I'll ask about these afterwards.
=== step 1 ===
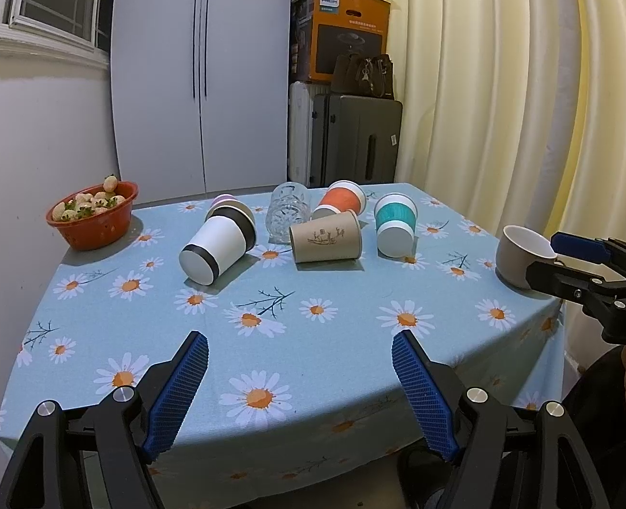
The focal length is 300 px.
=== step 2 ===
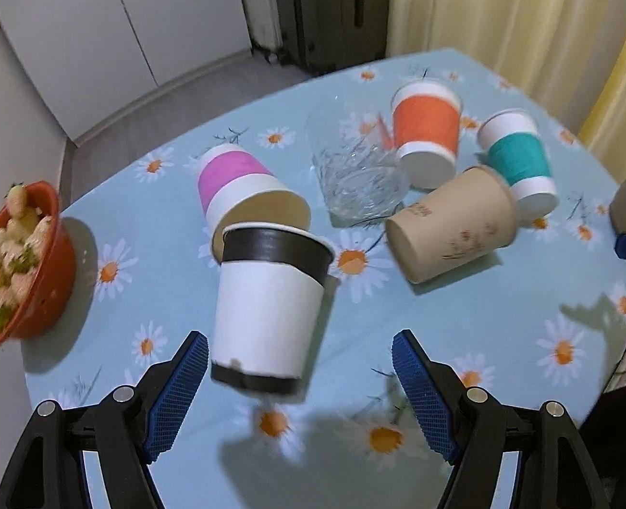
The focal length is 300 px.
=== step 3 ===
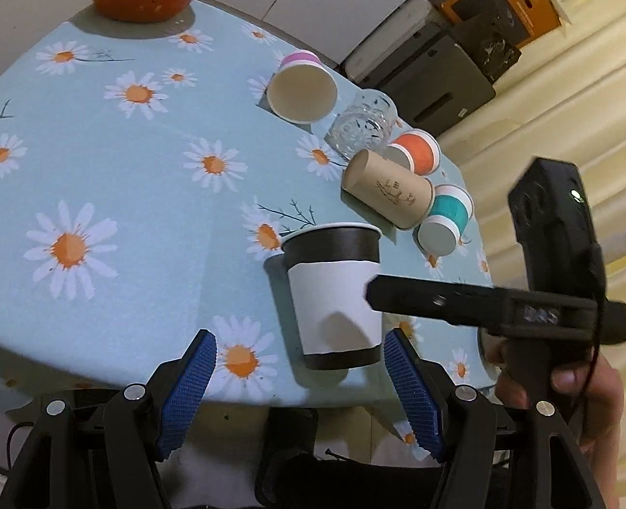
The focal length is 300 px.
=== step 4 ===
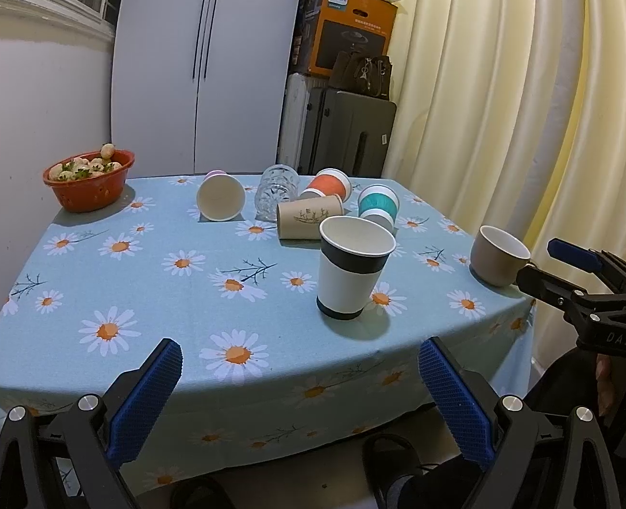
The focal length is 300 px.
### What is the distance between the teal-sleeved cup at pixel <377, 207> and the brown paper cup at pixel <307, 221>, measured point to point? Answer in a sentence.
From the teal-sleeved cup at pixel <377, 207> to the brown paper cup at pixel <307, 221> it is 11.9 cm.

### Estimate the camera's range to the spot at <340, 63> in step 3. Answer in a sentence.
The camera sees the spot at <340, 63> in step 3 at a depth of 144.2 cm.

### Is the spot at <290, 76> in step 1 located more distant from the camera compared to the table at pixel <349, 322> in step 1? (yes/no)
yes

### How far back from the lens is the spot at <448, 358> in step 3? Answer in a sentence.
The spot at <448, 358> in step 3 sits 33.2 cm from the camera.

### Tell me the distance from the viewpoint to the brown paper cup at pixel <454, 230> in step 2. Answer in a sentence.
The brown paper cup at pixel <454, 230> in step 2 sits 17.8 cm from the camera.

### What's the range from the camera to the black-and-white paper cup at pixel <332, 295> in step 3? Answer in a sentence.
The scene depth at the black-and-white paper cup at pixel <332, 295> in step 3 is 18.5 cm.

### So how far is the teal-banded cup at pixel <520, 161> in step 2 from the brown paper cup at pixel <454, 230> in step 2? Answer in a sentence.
Measured point to point, the teal-banded cup at pixel <520, 161> in step 2 and the brown paper cup at pixel <454, 230> in step 2 are 11.8 cm apart.

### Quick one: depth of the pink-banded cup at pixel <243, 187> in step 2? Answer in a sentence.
Relative to the camera, the pink-banded cup at pixel <243, 187> in step 2 sits at a depth of 18.0 cm.

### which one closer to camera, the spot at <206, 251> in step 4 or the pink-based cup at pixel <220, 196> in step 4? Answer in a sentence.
Comparing the spot at <206, 251> in step 4 with the pink-based cup at pixel <220, 196> in step 4, the nearer to the camera is the spot at <206, 251> in step 4.

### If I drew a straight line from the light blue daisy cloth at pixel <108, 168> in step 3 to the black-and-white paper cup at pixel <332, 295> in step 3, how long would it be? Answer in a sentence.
In the real scene, the light blue daisy cloth at pixel <108, 168> in step 3 and the black-and-white paper cup at pixel <332, 295> in step 3 are separated by 18.3 cm, point to point.

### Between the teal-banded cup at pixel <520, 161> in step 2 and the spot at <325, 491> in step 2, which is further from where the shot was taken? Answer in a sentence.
Of the pair the spot at <325, 491> in step 2 and the teal-banded cup at pixel <520, 161> in step 2, the one farther out is the teal-banded cup at pixel <520, 161> in step 2.

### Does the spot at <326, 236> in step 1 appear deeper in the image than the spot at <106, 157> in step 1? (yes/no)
no

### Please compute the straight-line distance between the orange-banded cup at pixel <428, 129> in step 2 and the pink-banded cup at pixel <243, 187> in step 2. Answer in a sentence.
The orange-banded cup at pixel <428, 129> in step 2 and the pink-banded cup at pixel <243, 187> in step 2 are 16.1 cm apart.

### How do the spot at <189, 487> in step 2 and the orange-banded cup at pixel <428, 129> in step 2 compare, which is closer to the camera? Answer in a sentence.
Of the spot at <189, 487> in step 2 and the orange-banded cup at pixel <428, 129> in step 2, the shallower in depth is the spot at <189, 487> in step 2.

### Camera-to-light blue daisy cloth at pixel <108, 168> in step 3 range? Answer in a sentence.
The light blue daisy cloth at pixel <108, 168> in step 3 is at a depth of 17.0 cm.

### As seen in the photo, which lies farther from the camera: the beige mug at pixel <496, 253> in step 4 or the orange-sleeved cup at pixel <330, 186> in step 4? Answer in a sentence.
Between the beige mug at pixel <496, 253> in step 4 and the orange-sleeved cup at pixel <330, 186> in step 4, the object deeper in the scene is the orange-sleeved cup.

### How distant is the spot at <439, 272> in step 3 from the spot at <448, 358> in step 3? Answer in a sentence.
From the spot at <448, 358> in step 3 to the spot at <439, 272> in step 3 it is 11.9 cm.

